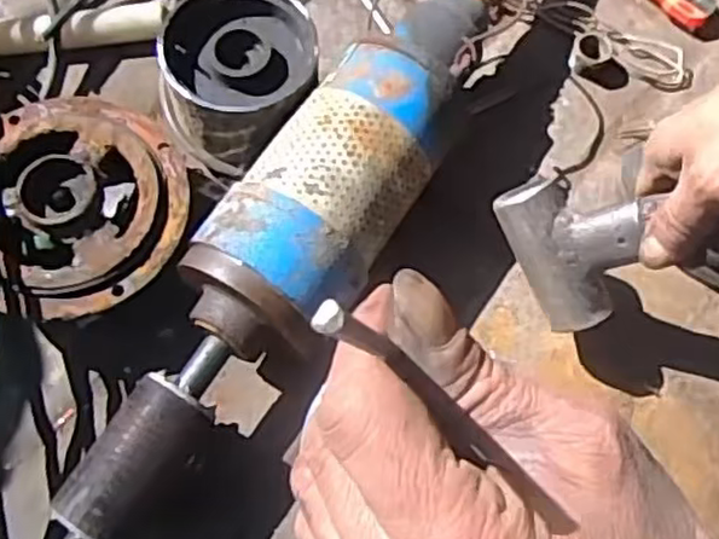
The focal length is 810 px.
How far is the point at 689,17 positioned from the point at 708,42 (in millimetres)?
26

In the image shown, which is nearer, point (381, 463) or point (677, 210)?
point (381, 463)

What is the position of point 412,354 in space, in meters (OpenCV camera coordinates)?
(0.013, 0.020, 0.194)

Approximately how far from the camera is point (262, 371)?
20.58 inches

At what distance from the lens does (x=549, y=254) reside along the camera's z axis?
47.7 cm

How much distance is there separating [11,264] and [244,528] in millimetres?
214

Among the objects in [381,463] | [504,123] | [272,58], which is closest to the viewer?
[381,463]

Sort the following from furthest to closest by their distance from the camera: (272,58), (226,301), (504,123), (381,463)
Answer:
1. (504,123)
2. (272,58)
3. (226,301)
4. (381,463)

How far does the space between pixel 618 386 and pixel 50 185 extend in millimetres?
387

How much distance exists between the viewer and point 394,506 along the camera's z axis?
178 mm

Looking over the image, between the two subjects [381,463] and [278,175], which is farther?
[278,175]

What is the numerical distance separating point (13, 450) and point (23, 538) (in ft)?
0.179

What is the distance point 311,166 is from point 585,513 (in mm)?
315

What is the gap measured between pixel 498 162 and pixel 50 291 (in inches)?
12.60

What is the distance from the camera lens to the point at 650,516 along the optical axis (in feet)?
0.637

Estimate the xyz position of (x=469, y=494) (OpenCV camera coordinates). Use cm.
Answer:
(2.4, 5.0, 17.8)

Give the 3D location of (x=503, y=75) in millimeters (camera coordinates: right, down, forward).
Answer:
(110, -148, 620)

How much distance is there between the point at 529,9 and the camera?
63.9 centimetres

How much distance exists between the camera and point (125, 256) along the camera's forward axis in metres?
0.484

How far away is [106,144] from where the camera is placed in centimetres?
51.1

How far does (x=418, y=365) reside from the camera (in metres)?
0.195

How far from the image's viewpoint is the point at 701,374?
0.543 meters

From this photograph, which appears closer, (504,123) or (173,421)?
(173,421)
